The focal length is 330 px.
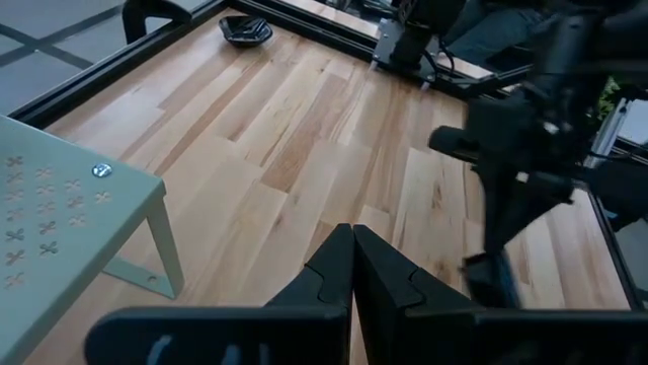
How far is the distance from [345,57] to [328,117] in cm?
20.1

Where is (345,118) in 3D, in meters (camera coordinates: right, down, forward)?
(0.030, -0.105, 0.512)

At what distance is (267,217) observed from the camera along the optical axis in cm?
36.0

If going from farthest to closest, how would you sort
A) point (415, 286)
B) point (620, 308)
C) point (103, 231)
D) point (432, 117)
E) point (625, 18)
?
point (432, 117)
point (620, 308)
point (625, 18)
point (103, 231)
point (415, 286)

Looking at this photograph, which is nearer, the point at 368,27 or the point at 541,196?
the point at 541,196

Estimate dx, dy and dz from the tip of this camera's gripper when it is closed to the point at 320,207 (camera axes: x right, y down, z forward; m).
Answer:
(-0.017, 0.007, 0.278)

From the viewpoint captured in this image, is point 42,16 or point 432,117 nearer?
point 432,117

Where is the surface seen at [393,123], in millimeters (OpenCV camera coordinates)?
(109, -101, 533)

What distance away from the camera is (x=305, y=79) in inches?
21.69

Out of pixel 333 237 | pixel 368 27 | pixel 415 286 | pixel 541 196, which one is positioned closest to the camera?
pixel 415 286

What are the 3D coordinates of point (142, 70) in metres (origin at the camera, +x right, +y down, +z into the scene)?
(-0.261, -0.163, 0.462)

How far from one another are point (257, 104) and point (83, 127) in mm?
214

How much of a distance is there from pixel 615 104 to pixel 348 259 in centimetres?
67.8

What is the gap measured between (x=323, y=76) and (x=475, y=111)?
362mm

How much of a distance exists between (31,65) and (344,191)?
6.765 ft

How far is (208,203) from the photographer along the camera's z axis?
13.85 inches

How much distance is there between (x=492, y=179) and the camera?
28.7cm

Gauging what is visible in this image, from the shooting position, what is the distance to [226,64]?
52.3cm

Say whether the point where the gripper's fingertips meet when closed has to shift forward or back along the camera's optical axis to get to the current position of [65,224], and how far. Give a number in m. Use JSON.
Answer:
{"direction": "forward", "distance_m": 0.041}

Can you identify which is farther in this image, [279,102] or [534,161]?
[279,102]

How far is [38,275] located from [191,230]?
0.194m

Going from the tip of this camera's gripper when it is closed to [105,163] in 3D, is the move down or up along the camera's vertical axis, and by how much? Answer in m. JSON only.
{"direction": "up", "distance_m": 0.031}

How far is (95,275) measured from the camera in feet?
0.485

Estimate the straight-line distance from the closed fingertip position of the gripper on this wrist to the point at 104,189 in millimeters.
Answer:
137

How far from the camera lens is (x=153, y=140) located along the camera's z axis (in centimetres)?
38.7

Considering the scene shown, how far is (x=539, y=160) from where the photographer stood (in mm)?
263

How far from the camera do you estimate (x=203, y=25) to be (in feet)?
1.897
